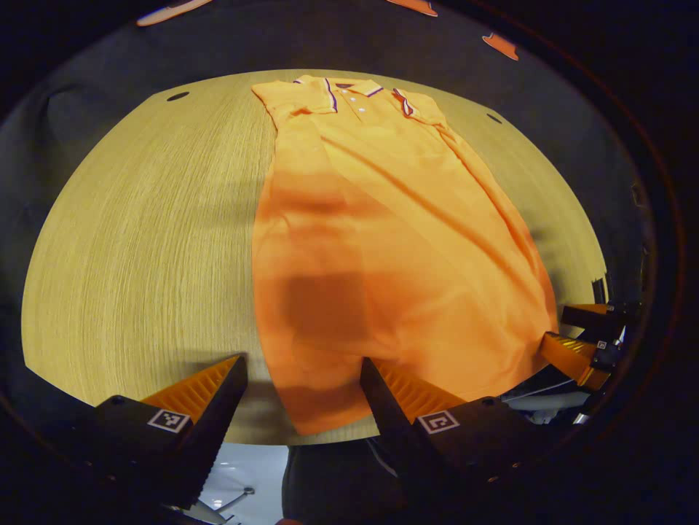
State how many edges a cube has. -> Twelve edges
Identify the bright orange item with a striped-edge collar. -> It is a short-sleeved polo shirt.
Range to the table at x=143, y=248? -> approximately 14.1 centimetres
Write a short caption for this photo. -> An orange polo shirt lies spread out on a wooden table in front of a robot's gripper.
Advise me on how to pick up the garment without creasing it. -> Grip it gently at both shoulders and lift it evenly so the fabric hangs straight.
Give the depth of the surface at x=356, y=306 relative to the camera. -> approximately 14.9 centimetres
